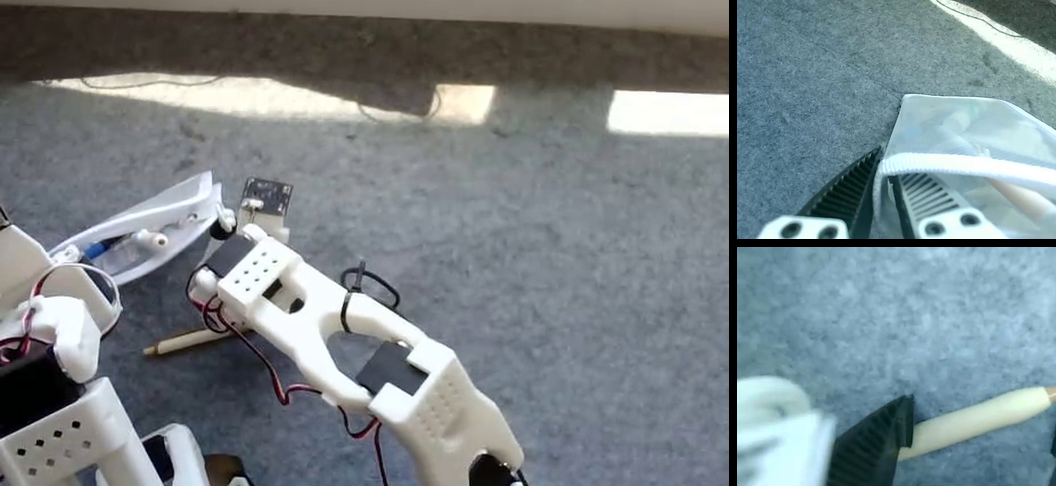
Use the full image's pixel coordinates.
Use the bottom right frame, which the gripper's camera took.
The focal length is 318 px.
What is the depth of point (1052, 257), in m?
0.096
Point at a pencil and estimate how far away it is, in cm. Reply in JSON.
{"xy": [982, 417], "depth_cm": 11.1}
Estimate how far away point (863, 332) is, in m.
0.109
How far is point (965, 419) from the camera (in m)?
0.112
